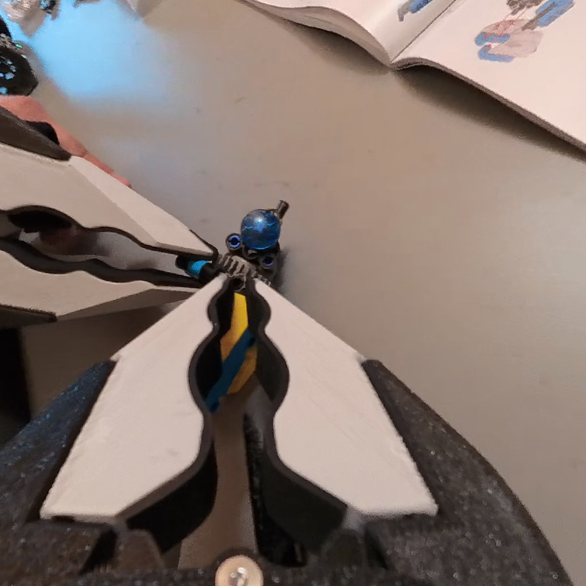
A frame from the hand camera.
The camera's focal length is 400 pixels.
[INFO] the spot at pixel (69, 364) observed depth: 0.224 metres.
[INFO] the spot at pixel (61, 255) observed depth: 0.205 metres.
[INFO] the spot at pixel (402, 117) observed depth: 0.204 metres.
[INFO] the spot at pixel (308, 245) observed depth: 0.196 metres.
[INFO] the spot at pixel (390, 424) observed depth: 0.080 metres.
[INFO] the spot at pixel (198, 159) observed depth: 0.250 metres.
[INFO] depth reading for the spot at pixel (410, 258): 0.175 metres.
